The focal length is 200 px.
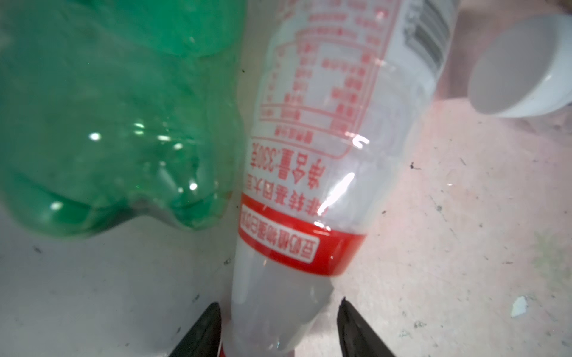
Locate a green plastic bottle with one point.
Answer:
(108, 129)

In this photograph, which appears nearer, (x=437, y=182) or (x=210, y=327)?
(x=210, y=327)

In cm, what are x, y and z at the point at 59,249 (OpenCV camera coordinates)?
(-10.3, 2.3, 9.4)

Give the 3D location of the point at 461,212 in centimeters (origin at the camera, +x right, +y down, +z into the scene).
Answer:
(10.0, 0.9, 10.9)

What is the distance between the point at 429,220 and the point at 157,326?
0.15 metres

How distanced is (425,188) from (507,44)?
6.0cm

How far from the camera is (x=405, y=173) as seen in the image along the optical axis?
10.5 cm

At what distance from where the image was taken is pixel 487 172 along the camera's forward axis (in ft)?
0.36

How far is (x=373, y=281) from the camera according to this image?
107 millimetres

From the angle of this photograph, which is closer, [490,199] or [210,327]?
[210,327]

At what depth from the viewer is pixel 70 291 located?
0.312 ft

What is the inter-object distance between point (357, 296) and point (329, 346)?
29mm

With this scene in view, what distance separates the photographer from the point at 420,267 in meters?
0.11

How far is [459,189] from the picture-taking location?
0.11m

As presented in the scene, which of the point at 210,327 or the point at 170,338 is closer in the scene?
the point at 210,327

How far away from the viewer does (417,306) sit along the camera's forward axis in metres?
0.11

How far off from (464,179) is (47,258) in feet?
0.70

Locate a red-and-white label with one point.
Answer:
(309, 172)

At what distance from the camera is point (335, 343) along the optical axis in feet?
0.35
